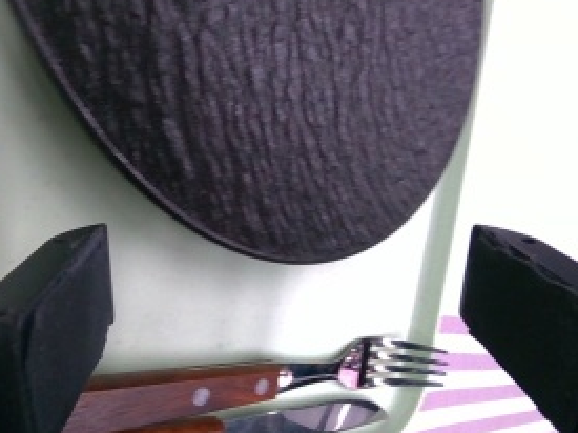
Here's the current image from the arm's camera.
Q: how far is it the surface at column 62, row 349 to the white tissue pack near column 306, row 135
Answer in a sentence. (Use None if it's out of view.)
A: None
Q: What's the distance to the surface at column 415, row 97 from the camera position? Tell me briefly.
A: Depth: 19 cm.
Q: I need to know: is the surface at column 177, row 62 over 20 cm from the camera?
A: No
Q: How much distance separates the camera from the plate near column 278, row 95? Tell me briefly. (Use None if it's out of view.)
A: 14 cm.
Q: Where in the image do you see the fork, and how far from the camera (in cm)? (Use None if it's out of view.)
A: column 377, row 360, 22 cm
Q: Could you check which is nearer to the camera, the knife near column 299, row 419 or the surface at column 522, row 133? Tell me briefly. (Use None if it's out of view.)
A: the knife near column 299, row 419
